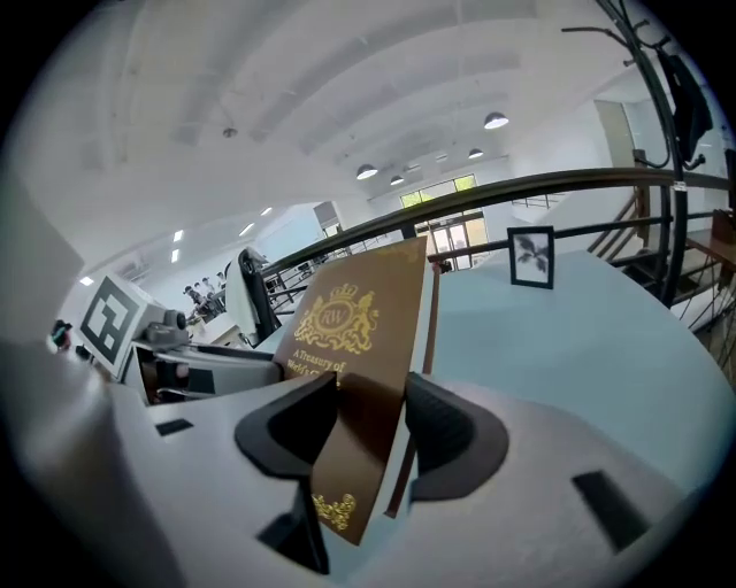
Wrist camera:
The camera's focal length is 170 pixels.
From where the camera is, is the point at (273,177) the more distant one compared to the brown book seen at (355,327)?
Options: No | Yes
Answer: Yes
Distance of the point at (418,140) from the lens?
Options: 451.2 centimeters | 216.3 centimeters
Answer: 451.2 centimeters
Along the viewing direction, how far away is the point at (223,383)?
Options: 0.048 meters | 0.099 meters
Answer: 0.099 meters
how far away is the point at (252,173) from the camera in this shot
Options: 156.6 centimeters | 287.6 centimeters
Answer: 287.6 centimeters
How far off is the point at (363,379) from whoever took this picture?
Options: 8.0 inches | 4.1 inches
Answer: 4.1 inches
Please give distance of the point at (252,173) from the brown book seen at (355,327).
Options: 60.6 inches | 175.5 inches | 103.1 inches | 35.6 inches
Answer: 175.5 inches
